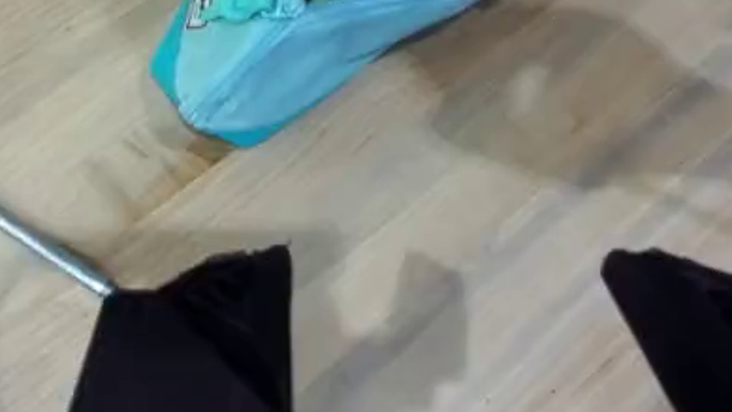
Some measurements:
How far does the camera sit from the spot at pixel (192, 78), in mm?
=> approximately 352 millimetres
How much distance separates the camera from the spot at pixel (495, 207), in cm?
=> approximately 45 centimetres
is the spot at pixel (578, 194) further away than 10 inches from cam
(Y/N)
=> Y
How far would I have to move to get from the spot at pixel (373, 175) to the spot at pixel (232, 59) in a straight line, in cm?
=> approximately 13 centimetres
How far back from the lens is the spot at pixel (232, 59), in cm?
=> approximately 33 centimetres
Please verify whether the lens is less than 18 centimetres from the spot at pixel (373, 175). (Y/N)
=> N
